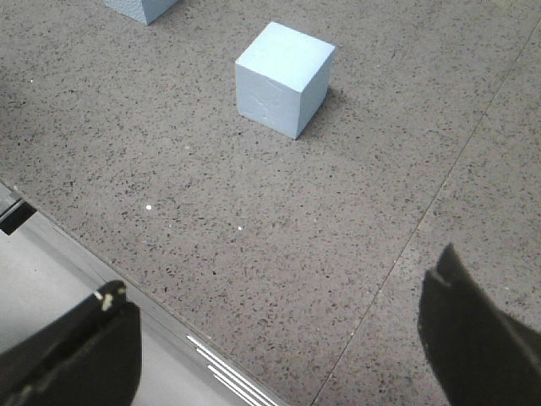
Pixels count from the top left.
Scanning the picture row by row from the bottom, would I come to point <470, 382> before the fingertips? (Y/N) Y
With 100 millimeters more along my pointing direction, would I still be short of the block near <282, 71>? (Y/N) Y
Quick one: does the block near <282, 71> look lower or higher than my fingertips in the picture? higher
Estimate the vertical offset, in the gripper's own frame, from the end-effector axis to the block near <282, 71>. 46 millimeters up
